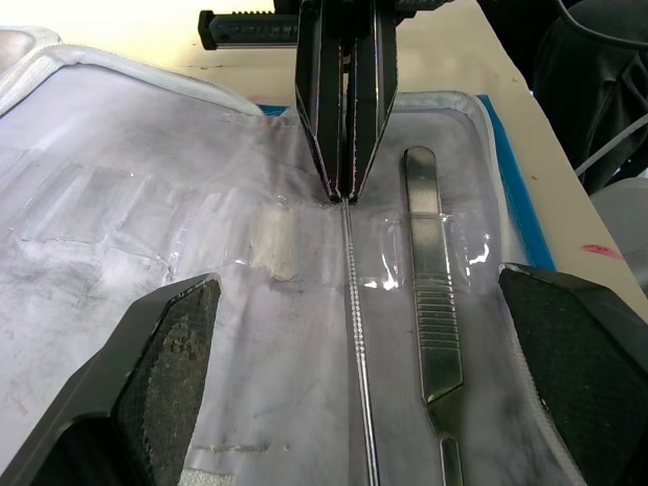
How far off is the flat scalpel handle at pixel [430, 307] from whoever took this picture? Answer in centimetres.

10 centimetres.

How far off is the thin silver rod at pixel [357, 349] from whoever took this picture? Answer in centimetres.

9 centimetres.

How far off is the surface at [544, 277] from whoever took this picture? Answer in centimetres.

8 centimetres.

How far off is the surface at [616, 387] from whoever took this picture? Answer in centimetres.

6 centimetres.

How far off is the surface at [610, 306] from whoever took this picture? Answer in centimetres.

7 centimetres.

